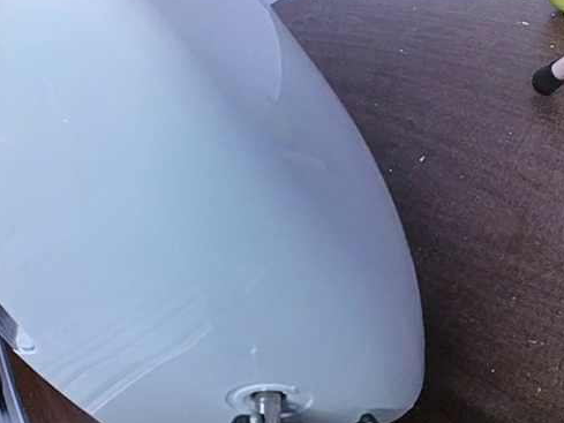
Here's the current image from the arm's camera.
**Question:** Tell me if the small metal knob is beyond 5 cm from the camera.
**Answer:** yes

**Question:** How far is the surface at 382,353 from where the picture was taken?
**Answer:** about 7.8 cm

